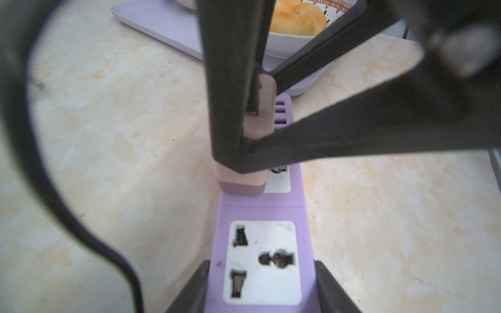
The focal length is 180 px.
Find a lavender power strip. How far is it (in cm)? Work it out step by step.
Location: (270, 206)
Opposite edges: (214, 238), (310, 238)
Span in the image = 310 - 214 = 96 px
Actual span ≈ 4.5 cm
Distance from the camera = focal length * actual span / span in the image = 180 * 4.5 / 96 = 8.4 cm
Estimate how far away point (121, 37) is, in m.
0.251
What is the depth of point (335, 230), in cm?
11.9
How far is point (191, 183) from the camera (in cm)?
13.0
